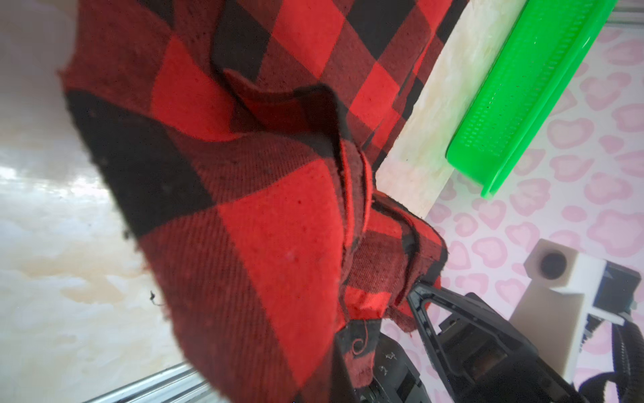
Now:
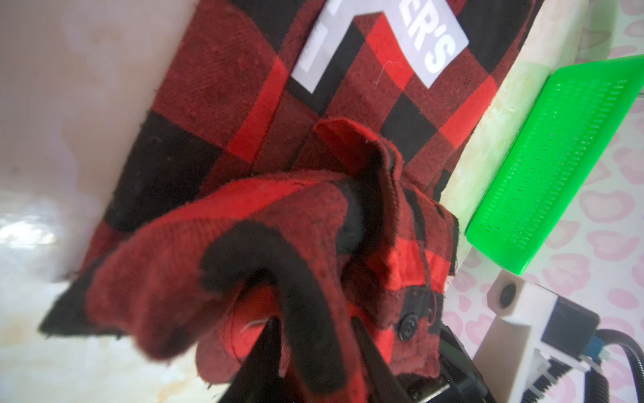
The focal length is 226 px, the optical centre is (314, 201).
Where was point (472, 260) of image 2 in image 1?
[448, 193]
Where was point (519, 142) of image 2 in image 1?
[503, 55]
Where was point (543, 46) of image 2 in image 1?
out of view
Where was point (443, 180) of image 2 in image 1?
[438, 40]
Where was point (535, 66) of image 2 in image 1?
out of view
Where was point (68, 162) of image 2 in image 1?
out of view
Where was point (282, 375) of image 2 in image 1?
moved
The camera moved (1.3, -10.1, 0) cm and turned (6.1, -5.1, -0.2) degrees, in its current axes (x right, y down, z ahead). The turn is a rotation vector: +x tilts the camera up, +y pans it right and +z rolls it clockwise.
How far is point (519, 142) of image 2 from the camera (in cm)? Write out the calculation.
In image 1: (503, 55)
Lens distortion: small, but non-square pixels can throw off triangulation
Depth ≈ 38.1 cm
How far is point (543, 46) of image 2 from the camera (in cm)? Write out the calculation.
In image 1: out of view, so can't triangulate
Depth ≈ 29.9 cm
